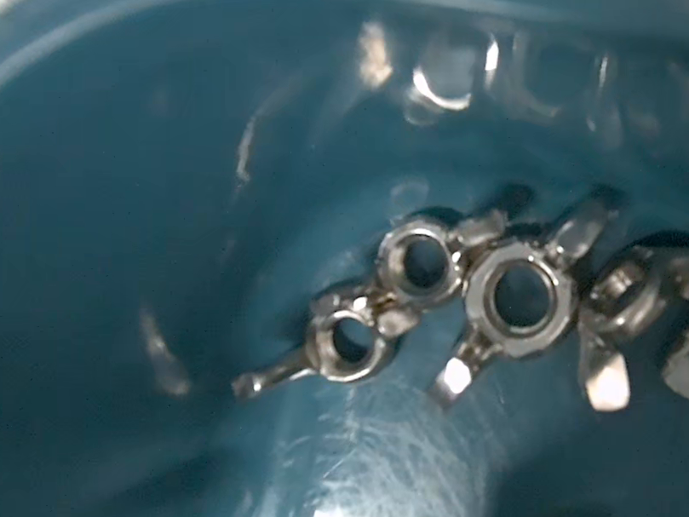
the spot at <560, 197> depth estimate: 9.3 cm.
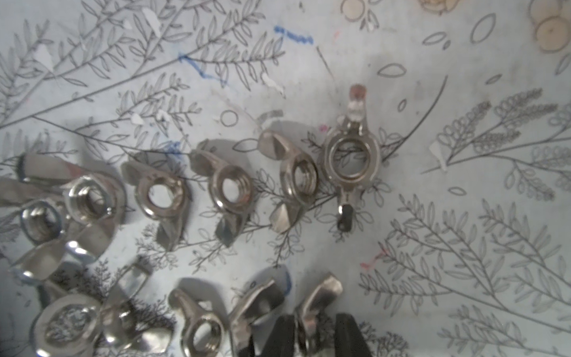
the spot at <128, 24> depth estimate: 10.3 cm.
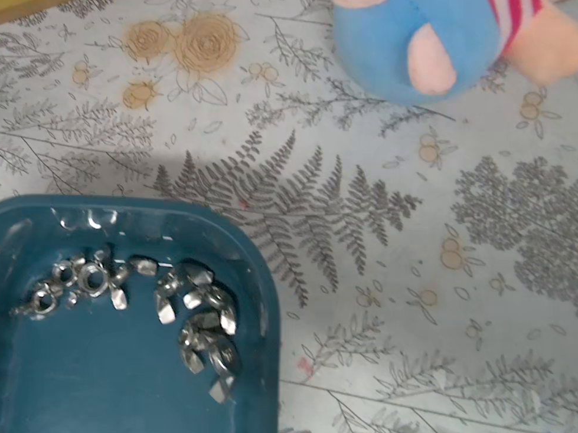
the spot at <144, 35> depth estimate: 27.2 cm.
